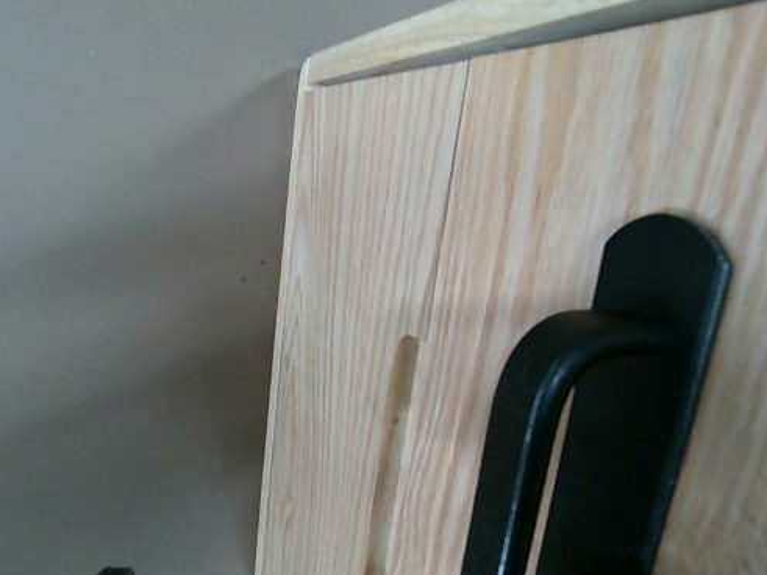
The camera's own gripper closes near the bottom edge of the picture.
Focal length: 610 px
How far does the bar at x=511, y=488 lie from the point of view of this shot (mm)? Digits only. 121
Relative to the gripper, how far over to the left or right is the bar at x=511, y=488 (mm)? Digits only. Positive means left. -44
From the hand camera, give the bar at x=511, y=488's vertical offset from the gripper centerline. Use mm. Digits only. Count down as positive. -32
